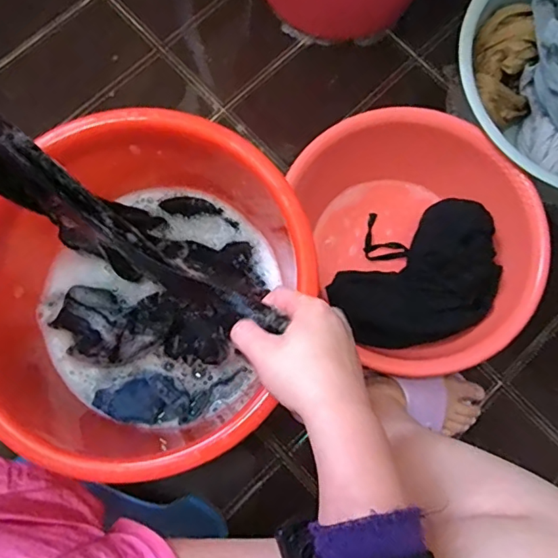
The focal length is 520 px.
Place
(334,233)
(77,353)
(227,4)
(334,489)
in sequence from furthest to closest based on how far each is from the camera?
(227,4)
(334,233)
(77,353)
(334,489)

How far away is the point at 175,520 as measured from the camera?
0.612 m

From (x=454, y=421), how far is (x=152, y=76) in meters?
0.705

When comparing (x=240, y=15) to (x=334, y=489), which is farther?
(x=240, y=15)

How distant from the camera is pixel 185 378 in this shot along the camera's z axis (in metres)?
0.641

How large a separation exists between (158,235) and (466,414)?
483 mm

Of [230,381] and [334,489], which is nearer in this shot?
[334,489]

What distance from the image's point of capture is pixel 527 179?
70.6cm

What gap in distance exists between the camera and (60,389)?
2.142 feet

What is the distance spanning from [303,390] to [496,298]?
1.548 feet

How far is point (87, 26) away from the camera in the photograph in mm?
873

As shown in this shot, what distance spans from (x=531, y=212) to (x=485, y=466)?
1.320 ft

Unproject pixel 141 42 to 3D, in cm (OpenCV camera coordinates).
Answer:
(-22.7, -39.0, 86.1)

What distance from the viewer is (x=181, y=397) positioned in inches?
24.99

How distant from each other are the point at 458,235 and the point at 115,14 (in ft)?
2.184

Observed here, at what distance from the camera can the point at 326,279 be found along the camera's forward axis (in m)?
0.804

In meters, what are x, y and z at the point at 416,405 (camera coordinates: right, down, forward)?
(0.176, 0.163, 0.670)

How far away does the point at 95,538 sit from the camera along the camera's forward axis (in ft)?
1.455

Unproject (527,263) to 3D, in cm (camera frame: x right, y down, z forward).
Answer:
(33.2, -2.1, 70.0)

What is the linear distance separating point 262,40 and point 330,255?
15.64 inches

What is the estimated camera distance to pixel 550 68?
71.0cm

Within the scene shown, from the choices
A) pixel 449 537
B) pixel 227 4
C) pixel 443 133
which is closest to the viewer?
pixel 449 537

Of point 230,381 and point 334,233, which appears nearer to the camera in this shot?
point 230,381
